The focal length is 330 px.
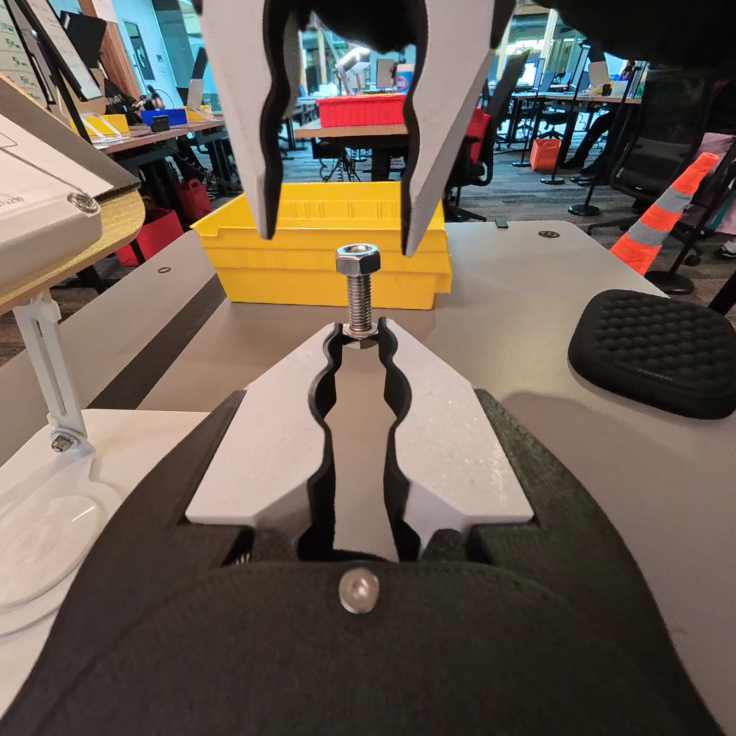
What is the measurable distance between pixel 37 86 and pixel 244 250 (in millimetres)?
1060

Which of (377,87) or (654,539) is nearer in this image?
(654,539)

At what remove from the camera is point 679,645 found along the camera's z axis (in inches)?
6.70

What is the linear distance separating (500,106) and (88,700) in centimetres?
269.1

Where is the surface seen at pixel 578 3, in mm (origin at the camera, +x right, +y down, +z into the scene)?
(120, -209, 187)

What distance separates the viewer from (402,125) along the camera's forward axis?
1.43m

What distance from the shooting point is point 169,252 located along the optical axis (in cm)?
58.6

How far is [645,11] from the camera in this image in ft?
0.61

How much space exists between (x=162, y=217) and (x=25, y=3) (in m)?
1.55

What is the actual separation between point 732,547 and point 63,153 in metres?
0.45

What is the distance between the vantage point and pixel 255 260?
1.256 ft

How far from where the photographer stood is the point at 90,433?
270 mm

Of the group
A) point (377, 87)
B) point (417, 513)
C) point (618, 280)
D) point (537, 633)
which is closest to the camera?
point (537, 633)

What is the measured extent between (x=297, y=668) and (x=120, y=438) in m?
0.29

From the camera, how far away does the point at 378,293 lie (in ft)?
1.30

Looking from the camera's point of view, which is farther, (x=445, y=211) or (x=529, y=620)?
(x=445, y=211)

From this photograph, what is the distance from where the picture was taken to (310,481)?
0.229 feet

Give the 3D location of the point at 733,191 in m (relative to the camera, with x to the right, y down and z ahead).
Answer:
(2.148, -1.051, 1.988)

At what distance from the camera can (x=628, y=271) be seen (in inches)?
18.50

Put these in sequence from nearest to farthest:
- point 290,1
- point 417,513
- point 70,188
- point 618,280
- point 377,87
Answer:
point 417,513
point 290,1
point 70,188
point 618,280
point 377,87

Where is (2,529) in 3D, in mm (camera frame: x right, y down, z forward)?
(-229, 100, 206)

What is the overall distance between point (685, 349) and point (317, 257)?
1.203 feet

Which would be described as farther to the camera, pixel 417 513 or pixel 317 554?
pixel 317 554
